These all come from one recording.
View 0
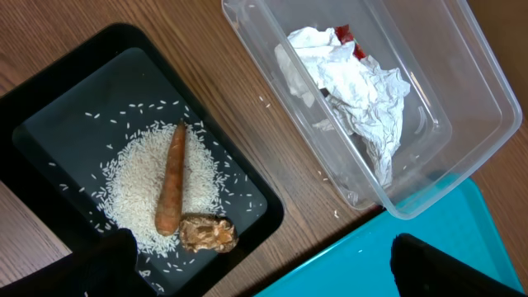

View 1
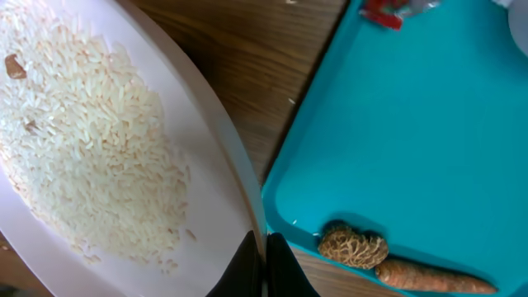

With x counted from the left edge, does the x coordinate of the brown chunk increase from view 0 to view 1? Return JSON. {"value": "yes"}
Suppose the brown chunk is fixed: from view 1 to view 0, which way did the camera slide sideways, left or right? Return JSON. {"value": "right"}
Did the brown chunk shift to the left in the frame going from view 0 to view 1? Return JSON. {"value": "no"}
